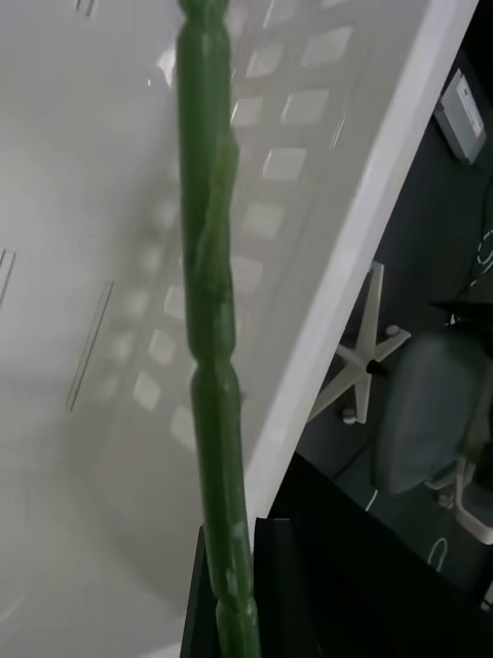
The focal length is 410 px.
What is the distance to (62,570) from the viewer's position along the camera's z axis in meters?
0.164

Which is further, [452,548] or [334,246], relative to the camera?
[452,548]

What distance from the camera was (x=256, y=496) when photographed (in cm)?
16.7

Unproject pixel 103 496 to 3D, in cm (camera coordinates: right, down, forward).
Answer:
(-7.2, 8.6, 20.8)

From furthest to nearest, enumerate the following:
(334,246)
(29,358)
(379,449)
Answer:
(379,449)
(29,358)
(334,246)

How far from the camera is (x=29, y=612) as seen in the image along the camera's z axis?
14.3cm

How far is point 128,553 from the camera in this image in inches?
7.18

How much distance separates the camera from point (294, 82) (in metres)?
0.176

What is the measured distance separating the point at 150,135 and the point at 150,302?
8.3 centimetres

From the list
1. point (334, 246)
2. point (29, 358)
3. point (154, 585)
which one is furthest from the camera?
point (29, 358)

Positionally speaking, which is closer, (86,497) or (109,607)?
(109,607)

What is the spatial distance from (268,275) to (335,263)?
0.029 meters

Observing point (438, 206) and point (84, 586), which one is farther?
point (438, 206)

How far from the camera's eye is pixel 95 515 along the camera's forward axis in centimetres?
19.8

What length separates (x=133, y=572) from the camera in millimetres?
174

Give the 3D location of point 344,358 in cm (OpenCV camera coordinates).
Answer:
(37.5, 10.1, 146.8)

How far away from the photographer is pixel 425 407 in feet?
3.587

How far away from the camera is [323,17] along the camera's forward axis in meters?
0.171

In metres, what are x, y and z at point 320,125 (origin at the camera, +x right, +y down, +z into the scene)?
(0.032, -0.082, 0.161)

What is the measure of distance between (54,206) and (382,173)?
14.0cm

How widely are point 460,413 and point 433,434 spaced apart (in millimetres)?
138

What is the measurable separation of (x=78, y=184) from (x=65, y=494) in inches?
5.99

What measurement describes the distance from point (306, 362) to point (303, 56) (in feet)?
0.439
